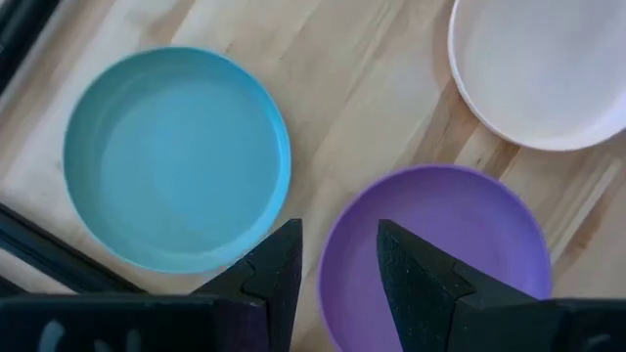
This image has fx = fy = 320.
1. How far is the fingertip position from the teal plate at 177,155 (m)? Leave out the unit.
0.21
